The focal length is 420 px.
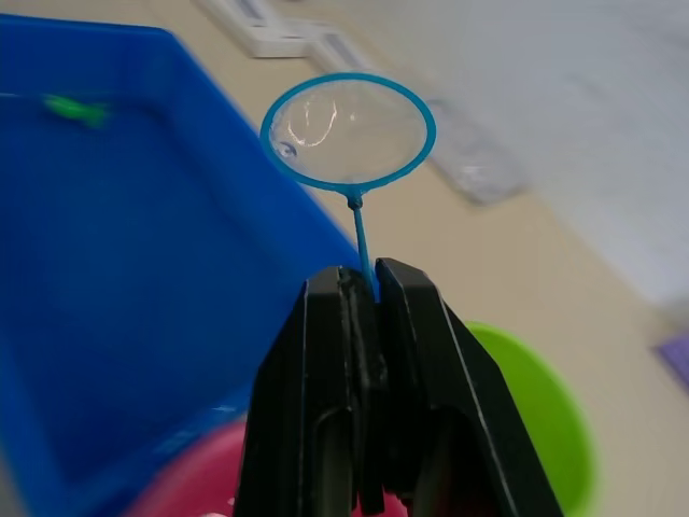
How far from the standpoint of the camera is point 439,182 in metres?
0.54

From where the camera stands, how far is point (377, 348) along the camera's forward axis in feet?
0.22

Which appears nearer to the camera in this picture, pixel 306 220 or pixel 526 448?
pixel 526 448

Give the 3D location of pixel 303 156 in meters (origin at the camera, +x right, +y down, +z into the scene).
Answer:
(-0.016, -0.039, 0.165)

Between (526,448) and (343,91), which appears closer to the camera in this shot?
(526,448)

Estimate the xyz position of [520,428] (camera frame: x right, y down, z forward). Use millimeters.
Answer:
(24, 24, 57)

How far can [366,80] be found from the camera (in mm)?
186

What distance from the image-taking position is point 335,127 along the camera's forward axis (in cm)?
17.3

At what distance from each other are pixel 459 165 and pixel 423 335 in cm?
55.0

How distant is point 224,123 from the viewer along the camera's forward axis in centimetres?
30.6

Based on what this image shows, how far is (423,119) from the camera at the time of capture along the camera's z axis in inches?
6.89

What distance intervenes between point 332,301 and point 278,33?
59.6cm

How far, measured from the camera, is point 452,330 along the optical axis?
0.221ft

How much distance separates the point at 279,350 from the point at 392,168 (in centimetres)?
11.1

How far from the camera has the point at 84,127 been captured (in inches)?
12.05

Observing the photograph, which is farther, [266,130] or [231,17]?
[231,17]

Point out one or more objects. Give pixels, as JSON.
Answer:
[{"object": "net", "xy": [349, 127]}]

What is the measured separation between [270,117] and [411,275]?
0.391 feet
